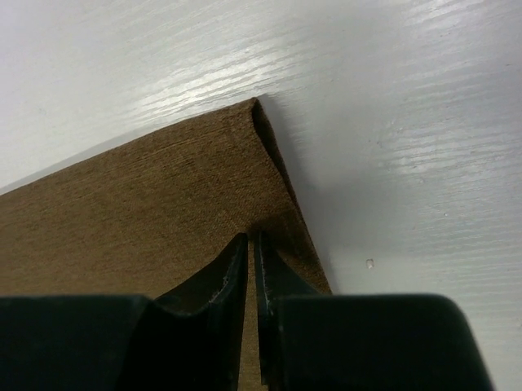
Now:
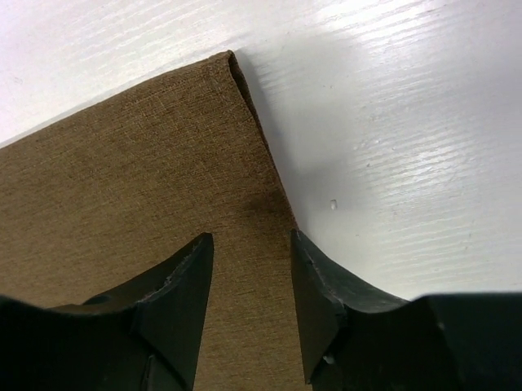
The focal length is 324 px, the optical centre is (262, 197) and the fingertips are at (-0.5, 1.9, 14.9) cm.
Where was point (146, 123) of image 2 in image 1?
[164, 173]
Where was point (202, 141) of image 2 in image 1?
[224, 192]
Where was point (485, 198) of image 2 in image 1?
out of view
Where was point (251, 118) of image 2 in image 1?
[277, 174]
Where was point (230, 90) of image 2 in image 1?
[254, 147]
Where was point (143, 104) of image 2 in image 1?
[161, 155]
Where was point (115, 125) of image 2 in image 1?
[132, 174]
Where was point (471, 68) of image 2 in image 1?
out of view
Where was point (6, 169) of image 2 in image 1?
[30, 208]
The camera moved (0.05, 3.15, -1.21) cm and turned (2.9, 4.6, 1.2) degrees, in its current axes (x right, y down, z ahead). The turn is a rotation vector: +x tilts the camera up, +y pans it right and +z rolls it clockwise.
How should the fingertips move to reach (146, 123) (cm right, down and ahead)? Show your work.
Same point in image 1: (164, 173)
Lens distortion: small
Corrected for the turn = (164, 173) rotated by (-2.9, -4.6, -1.2) degrees = (135, 191)
Shift in y = 191 - 123 = 68 px
Pixels from centre = 191 - 197 = -6 px
Depth = (focal length * move down - pixels from centre * move ahead) / shift = (324 * 3.15 - (-6) * (-1.21)) / 68 = (1020.6 - 7.26) / 68 = 1013.34 / 68 = 14.9 cm
Right of the camera = (x - centre x) * depth / focal length = (146 - 262) * 14.9 / 324 = -5.3 cm
Down from the camera = (y - centre y) * depth / focal length = (123 - 197) * 14.9 / 324 = -3.4 cm
From the fingertips = (right, down, depth) - fingertips = (-5.3, -3.4, 14.9) - (-0.5, 1.9, 14.9) = (-4.8, -5.3, 0.0) cm
Between the fingers? no
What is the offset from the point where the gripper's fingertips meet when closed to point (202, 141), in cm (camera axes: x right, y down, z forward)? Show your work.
Same point in image 1: (224, 192)
Lens distortion: small
Corrected for the turn = (224, 192) rotated by (-2.9, -4.6, -1.2) degrees = (197, 210)
Shift in y = 210 - 141 = 69 px
Pixels from centre = 210 - 197 = 13 px
Depth = (focal length * move down - pixels from centre * move ahead) / shift = (324 * 3.15 - 13 * (-1.21)) / 69 = (1020.6 - (-15.73)) / 69 = 1036.33 / 69 = 15.0 cm
Right of the camera = (x - centre x) * depth / focal length = (202 - 262) * 15.0 / 324 = -2.8 cm
Down from the camera = (y - centre y) * depth / focal length = (141 - 197) * 15.0 / 324 = -2.6 cm
From the fingertips = (right, down, depth) - fingertips = (-2.8, -2.6, 15.0) - (-0.5, 1.9, 14.9) = (-2.3, -4.5, 0.1) cm
Between the fingers? no
